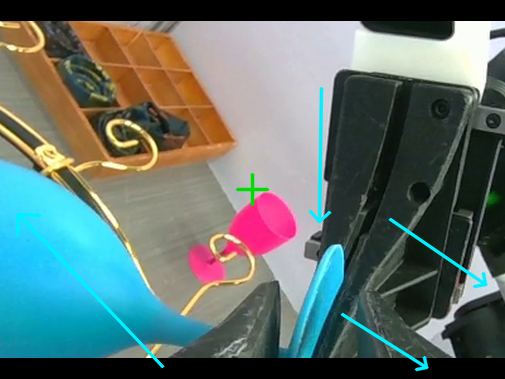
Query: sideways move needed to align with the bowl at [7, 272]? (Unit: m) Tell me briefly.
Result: 0.088 m left.
